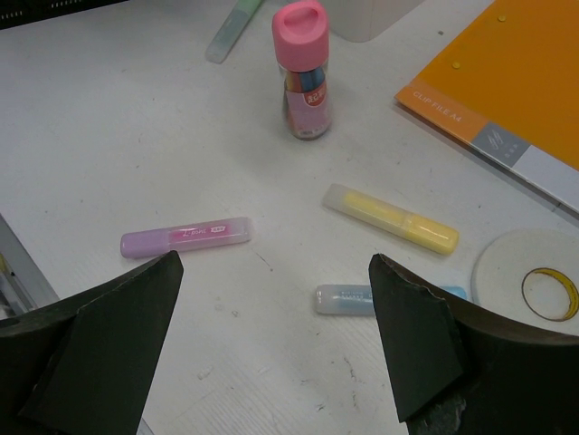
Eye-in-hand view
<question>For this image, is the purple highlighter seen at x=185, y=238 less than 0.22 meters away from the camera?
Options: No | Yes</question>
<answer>No</answer>
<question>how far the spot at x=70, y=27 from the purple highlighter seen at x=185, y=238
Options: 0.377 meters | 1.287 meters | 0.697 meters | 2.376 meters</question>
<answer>0.377 meters</answer>
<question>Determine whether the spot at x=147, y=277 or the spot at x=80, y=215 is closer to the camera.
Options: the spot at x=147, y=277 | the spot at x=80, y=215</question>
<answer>the spot at x=147, y=277</answer>
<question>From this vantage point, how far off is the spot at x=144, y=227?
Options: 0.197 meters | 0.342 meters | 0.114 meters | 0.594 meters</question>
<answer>0.342 meters</answer>
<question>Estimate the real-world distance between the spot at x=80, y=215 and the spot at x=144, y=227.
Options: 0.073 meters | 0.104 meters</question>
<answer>0.073 meters</answer>
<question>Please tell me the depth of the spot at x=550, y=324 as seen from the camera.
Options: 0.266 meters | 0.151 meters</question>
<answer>0.266 meters</answer>
